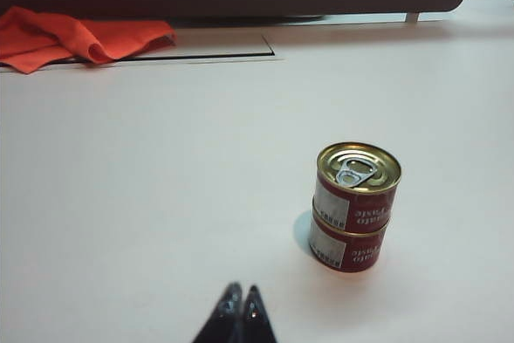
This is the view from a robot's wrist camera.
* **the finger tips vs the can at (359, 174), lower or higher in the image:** lower
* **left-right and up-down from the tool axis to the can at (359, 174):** 5.6 cm to the right and 5.9 cm down
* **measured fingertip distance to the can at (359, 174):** 16.4 cm
